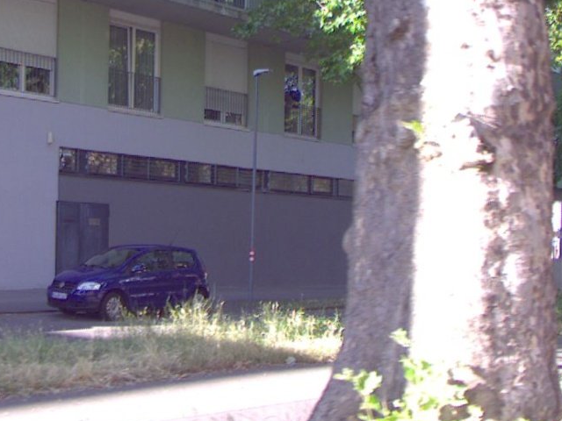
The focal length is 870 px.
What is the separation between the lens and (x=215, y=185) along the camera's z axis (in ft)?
90.8

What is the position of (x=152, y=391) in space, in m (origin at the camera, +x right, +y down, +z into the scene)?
(-1.11, 1.51, 7.39)

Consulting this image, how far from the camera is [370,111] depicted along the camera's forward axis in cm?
430

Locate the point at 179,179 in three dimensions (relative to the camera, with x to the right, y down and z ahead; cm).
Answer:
(-312, -91, 2654)

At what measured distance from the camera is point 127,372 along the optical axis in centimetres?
814

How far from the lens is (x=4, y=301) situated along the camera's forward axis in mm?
18402

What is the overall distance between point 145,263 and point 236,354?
8336 millimetres

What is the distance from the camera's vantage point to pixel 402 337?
3.92 meters

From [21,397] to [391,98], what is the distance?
4194 millimetres

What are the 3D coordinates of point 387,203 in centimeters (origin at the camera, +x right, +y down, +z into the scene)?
(48, -3, 419)

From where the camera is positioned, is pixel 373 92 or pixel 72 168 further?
pixel 72 168

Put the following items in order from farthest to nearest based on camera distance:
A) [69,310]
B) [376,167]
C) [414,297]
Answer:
1. [69,310]
2. [376,167]
3. [414,297]

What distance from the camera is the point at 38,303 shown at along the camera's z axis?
18.1 meters

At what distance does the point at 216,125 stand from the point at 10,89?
7485 mm

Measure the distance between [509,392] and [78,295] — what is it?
1068cm

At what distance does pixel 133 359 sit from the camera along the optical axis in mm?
8578

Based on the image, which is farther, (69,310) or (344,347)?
(69,310)

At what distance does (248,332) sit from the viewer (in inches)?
394

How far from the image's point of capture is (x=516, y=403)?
684 cm

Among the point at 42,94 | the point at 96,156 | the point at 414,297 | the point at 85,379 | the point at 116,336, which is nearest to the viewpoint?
the point at 414,297

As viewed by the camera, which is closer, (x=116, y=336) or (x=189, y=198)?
(x=116, y=336)

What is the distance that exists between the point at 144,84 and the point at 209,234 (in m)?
4.98

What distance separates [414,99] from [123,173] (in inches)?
843
